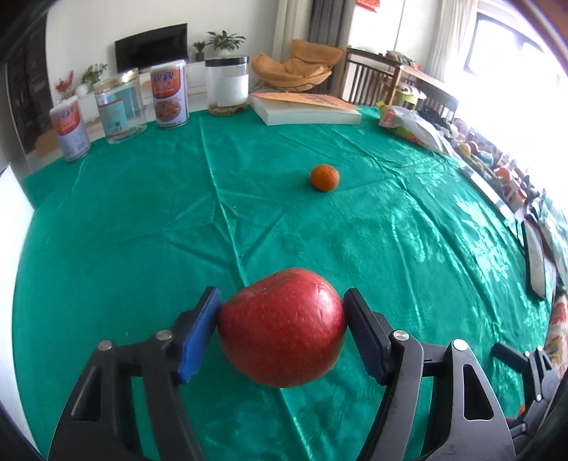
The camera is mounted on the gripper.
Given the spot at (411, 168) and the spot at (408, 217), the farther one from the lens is the spot at (411, 168).
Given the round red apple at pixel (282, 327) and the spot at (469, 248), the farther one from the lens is the spot at (469, 248).
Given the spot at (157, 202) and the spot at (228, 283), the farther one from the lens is the spot at (157, 202).
